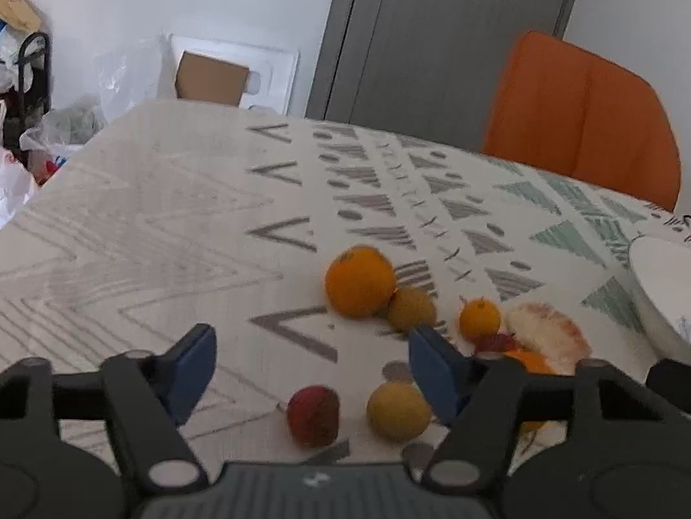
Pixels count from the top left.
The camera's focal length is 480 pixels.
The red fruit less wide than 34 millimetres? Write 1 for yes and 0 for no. 1
